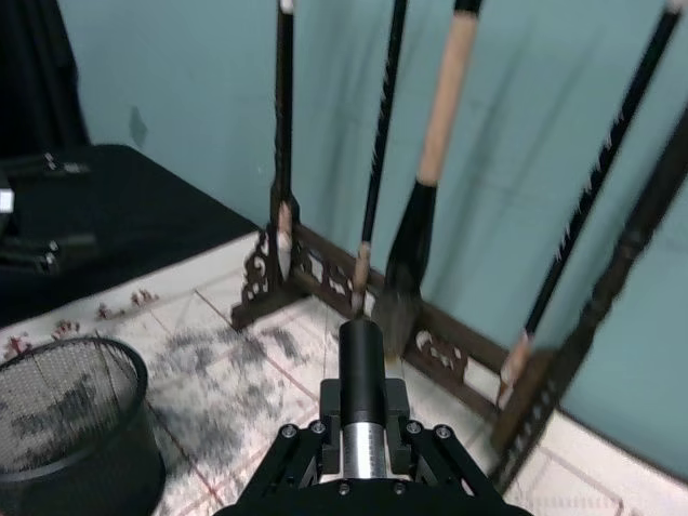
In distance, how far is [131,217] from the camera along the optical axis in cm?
48.6

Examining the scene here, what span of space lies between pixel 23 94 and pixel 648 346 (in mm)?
1005

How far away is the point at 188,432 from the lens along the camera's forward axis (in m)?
0.285

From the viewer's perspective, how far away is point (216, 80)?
51.7cm

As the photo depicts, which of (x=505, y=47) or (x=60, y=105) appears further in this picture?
(x=60, y=105)

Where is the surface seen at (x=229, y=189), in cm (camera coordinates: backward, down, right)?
(-59.8, -9.6, -16.0)

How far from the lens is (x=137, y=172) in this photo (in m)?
0.573

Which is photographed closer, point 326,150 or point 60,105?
point 326,150

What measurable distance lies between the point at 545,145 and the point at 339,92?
19.7 cm

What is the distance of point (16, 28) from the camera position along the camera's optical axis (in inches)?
28.81

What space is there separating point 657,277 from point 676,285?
1.2 cm

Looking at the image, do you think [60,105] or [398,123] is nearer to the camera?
[398,123]

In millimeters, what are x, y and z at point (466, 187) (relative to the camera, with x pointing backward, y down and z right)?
(-360, -60, 104)

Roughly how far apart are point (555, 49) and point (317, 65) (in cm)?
21.7

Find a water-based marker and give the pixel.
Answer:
[361,371]

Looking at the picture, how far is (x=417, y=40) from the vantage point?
338 mm

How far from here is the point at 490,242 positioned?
1.204ft

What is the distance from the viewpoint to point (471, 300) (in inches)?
15.66
